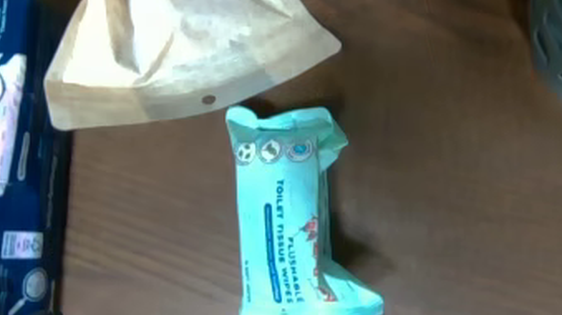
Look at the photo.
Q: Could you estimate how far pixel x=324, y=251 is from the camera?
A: 10.8 in.
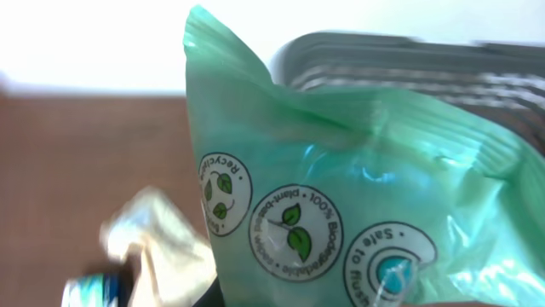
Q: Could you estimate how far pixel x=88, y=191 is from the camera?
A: 20.5 in.
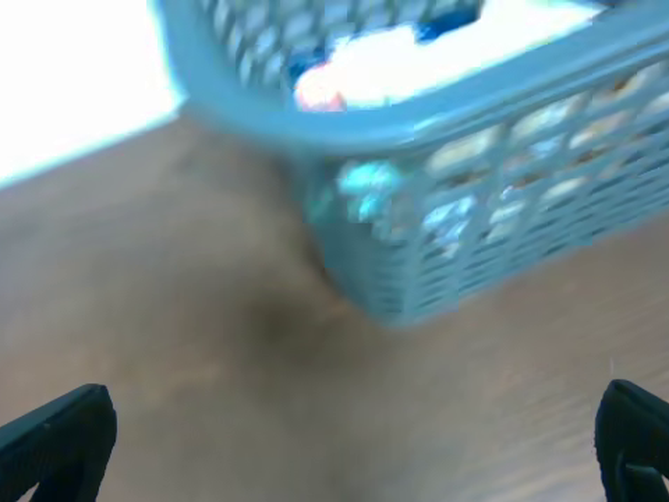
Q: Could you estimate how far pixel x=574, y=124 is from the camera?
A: 7.4 in.
